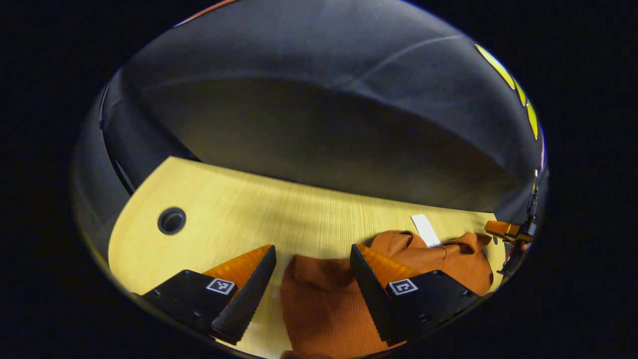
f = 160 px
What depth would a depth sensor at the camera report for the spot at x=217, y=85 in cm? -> Around 10.6 cm.
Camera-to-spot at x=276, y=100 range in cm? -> Roughly 12.7 cm from the viewpoint.
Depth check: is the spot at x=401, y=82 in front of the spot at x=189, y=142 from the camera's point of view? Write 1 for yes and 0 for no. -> 1
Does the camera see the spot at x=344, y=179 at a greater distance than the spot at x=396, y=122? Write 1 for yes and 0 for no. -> 1
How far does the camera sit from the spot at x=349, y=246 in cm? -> Its depth is about 23.9 cm.
